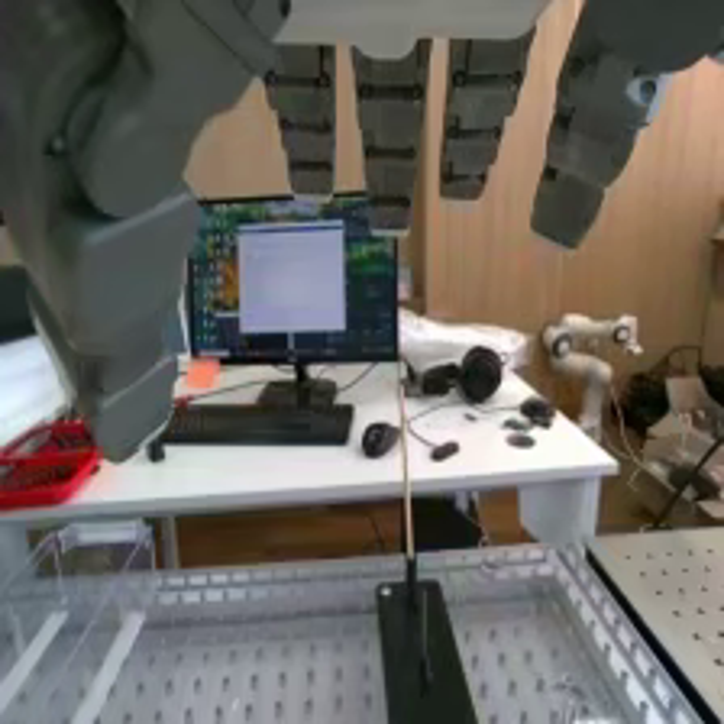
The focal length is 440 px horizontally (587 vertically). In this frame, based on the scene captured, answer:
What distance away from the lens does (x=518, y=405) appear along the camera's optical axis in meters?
1.097

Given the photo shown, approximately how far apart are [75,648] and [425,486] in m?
0.556

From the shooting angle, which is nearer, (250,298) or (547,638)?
(547,638)

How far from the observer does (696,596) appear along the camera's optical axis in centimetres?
45.7

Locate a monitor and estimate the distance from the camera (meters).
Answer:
(295, 279), 1.124 meters

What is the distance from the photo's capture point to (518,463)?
2.793 ft

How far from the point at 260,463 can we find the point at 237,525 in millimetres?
1378

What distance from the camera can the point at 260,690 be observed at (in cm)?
37.8

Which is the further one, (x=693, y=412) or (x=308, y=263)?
(x=693, y=412)

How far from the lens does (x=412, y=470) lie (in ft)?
2.777

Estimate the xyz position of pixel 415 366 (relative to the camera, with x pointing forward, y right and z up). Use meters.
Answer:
(1.216, 0.133, -0.013)

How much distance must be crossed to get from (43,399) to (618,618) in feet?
4.646

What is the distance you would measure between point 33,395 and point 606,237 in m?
2.976

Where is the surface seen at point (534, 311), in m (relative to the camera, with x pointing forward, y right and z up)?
(2.761, 1.050, 0.230)

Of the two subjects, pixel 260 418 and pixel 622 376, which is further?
pixel 622 376

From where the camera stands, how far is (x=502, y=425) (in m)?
1.007

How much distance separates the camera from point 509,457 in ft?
2.872

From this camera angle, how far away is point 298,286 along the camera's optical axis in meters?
1.125
